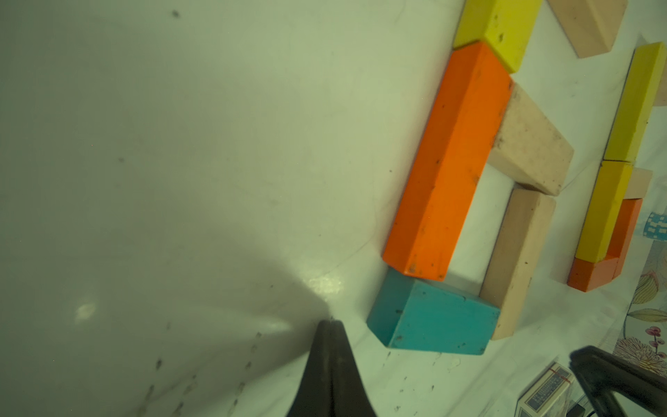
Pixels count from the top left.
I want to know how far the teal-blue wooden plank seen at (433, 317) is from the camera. ~10.4 cm
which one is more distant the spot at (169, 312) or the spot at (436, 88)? the spot at (436, 88)
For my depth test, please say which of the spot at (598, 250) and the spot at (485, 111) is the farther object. the spot at (598, 250)
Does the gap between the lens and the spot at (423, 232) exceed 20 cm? no
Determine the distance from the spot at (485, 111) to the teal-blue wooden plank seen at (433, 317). ~8.5 cm
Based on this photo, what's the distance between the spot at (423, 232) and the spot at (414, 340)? ~4.6 cm
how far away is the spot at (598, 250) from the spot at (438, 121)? ~24.9 cm
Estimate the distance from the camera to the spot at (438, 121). ~9.5 cm
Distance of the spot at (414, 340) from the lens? ~10.2 cm
